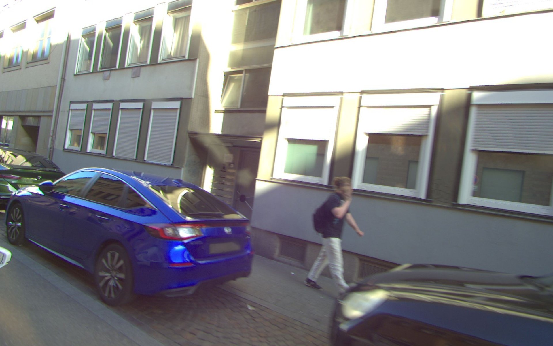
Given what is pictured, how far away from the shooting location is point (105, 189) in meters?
3.97

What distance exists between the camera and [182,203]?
3.51m

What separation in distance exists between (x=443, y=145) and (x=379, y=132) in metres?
1.00

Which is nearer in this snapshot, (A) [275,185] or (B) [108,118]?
(A) [275,185]

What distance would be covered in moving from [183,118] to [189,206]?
14.5 feet

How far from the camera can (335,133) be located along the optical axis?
518 cm

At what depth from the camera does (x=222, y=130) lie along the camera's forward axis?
760cm

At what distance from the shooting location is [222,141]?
7169 millimetres

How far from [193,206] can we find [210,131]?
15.0 ft

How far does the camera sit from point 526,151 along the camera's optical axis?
3866 millimetres

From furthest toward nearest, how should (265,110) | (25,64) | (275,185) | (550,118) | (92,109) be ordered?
(25,64)
(92,109)
(265,110)
(275,185)
(550,118)

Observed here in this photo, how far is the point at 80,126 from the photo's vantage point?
32.9 feet

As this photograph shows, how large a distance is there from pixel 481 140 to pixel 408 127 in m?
1.00

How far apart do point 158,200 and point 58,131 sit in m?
10.4

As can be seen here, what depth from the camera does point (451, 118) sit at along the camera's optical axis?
4.30 meters

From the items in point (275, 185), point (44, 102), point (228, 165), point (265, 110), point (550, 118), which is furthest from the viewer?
point (44, 102)

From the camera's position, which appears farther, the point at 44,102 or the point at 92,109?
the point at 44,102

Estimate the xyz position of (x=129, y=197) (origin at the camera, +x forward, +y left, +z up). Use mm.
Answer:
(3447, 1802, -191)

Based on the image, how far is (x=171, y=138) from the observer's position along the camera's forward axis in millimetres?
7497

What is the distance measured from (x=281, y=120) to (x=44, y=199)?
408cm

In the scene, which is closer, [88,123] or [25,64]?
[88,123]

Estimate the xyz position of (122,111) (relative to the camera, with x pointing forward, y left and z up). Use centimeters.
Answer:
(870, 475, 203)

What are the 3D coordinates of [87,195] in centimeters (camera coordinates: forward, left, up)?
(379, 253, -18)
